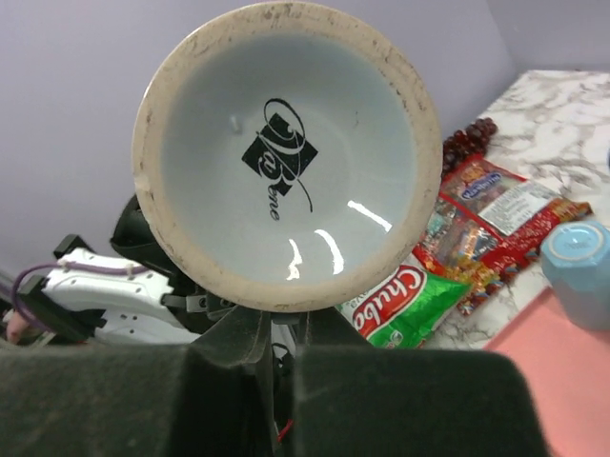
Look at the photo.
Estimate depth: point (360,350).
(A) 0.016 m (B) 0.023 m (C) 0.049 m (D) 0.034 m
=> (D)
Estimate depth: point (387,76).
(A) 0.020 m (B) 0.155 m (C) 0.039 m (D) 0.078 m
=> (D)
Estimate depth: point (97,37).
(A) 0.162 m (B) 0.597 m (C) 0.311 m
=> (B)
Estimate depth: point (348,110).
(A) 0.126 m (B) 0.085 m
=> (B)
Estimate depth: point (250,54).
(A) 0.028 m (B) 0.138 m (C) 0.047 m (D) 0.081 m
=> (D)
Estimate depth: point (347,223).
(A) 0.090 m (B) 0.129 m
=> (A)
